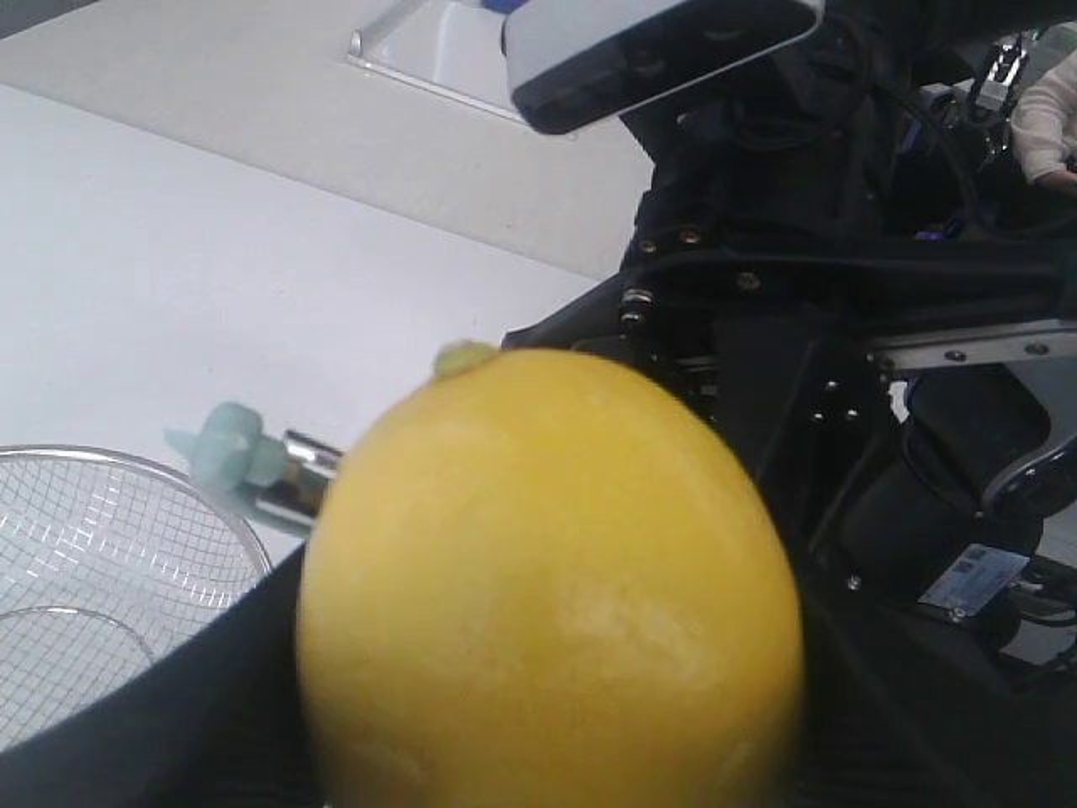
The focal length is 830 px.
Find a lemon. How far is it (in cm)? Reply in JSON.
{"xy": [549, 581], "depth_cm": 7.6}
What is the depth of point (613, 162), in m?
1.002
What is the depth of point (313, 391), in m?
0.546
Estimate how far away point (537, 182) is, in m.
0.912
